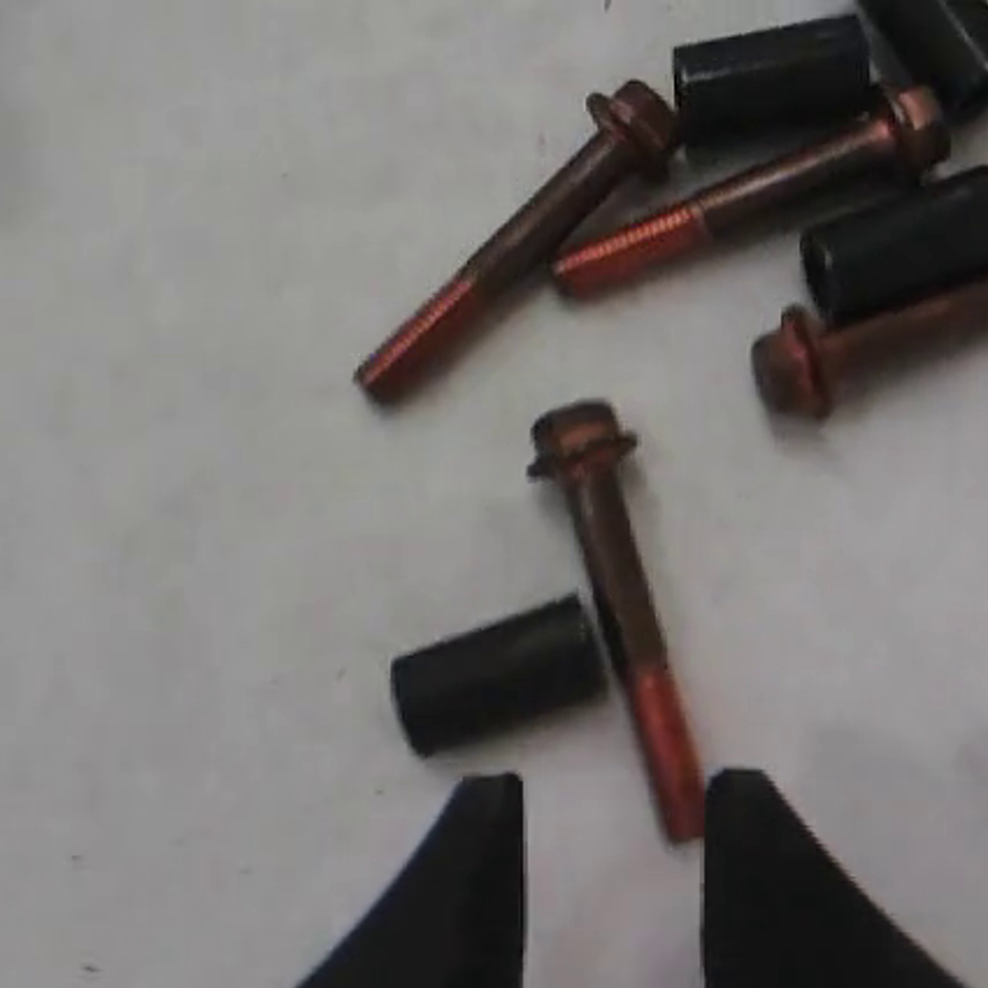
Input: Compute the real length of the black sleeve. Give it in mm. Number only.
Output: 35
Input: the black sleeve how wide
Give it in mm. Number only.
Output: 18
